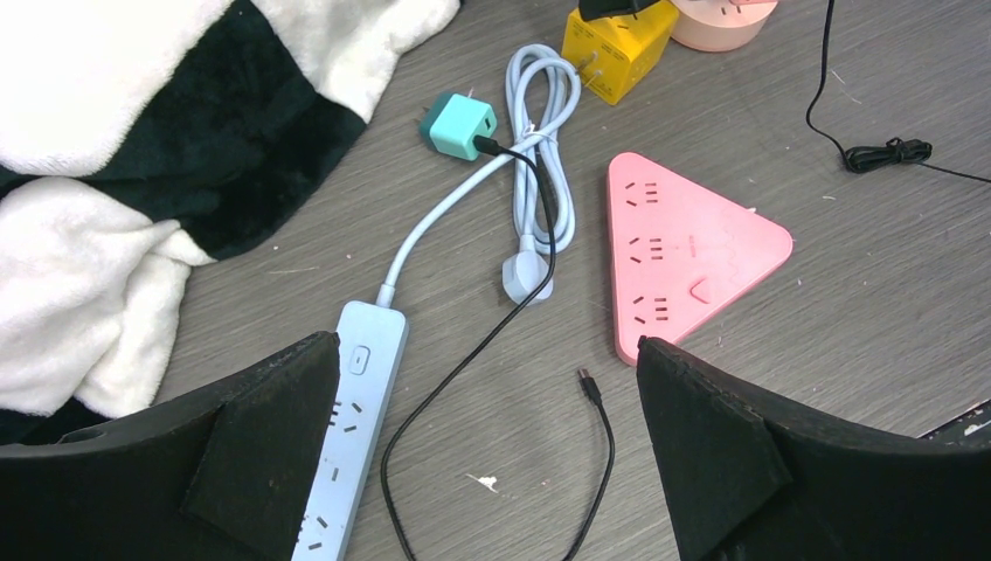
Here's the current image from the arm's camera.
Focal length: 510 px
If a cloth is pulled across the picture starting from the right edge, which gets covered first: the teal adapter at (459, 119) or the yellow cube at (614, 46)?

The yellow cube.

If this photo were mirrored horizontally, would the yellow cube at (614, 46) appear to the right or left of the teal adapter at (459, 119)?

Left.

